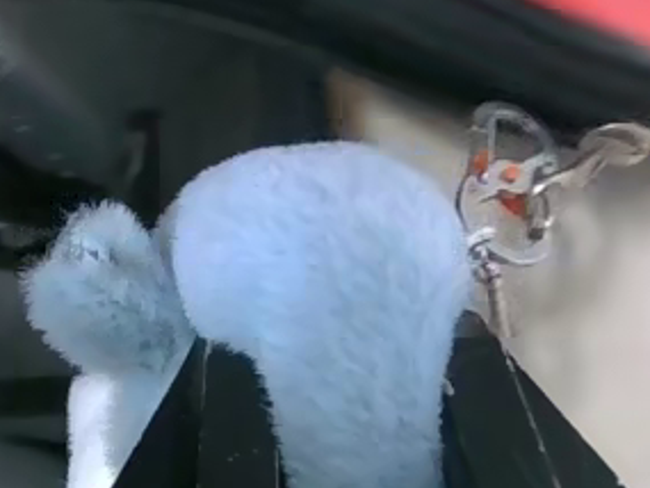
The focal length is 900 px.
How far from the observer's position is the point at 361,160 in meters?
0.090

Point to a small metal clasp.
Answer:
(505,169)

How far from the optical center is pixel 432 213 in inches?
3.38

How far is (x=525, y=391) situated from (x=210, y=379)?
27 mm

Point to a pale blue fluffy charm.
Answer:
[325, 340]

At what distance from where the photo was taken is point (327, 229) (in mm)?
82

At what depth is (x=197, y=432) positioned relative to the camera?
0.074 metres

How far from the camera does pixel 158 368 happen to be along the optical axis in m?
0.096

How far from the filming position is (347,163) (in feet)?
0.292

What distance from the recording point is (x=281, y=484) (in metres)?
0.070

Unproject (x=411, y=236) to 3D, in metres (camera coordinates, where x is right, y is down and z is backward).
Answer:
(0.008, -0.001, -0.083)

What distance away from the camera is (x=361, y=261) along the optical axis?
80 millimetres

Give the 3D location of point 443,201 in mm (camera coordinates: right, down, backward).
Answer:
(11, -4, -90)
